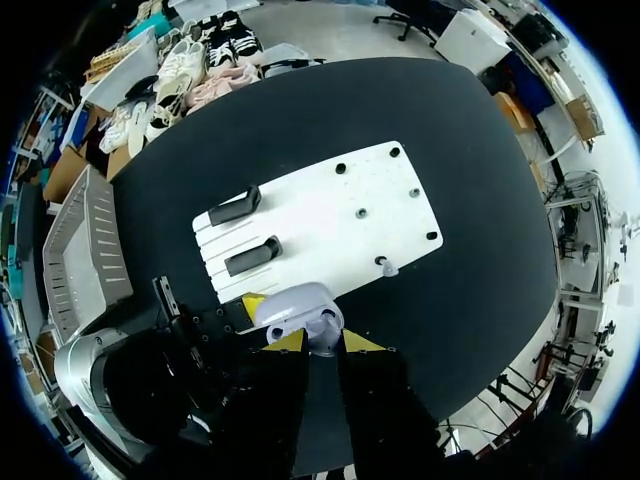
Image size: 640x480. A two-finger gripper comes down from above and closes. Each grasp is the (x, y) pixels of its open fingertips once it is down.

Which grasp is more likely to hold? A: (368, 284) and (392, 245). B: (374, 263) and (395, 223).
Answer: A

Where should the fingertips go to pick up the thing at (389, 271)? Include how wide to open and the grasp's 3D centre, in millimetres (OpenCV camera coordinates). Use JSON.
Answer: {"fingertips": [[368, 265], [398, 264]], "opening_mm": 38, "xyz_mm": [70, 17, 241]}

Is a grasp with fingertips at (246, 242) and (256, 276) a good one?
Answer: No

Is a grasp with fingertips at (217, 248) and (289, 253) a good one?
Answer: No

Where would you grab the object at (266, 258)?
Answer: [[225, 269], [289, 237]]

